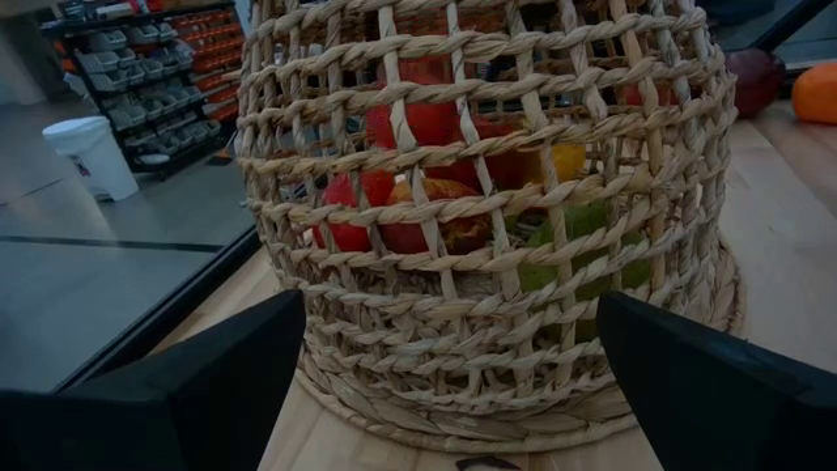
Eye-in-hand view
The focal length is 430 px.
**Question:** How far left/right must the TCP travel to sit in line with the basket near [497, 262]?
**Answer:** 2.1 centimeters right.

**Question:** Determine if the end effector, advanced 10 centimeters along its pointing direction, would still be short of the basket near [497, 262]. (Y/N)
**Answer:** N.

